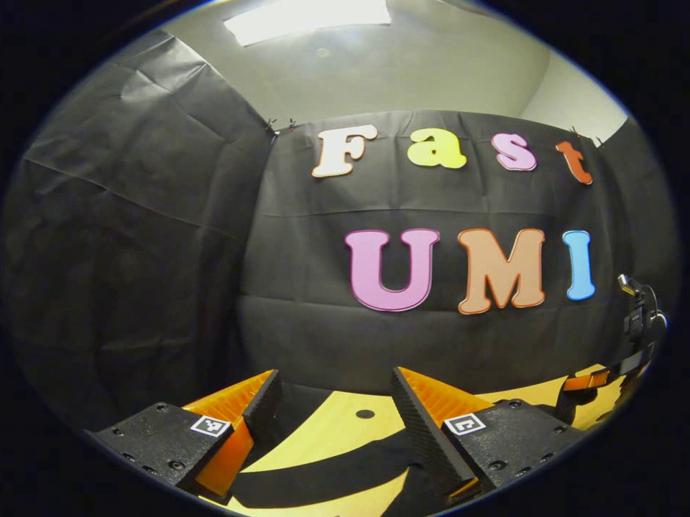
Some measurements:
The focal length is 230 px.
the spot at pixel (303, 271) z-depth:
32.6 inches.
the spot at pixel (233, 207) vs the spot at pixel (321, 108) farther:
The spot at pixel (321, 108).
the spot at pixel (354, 296) depth value:
29.7 inches.
viewer distance to the spot at pixel (226, 283):
29.7 inches.
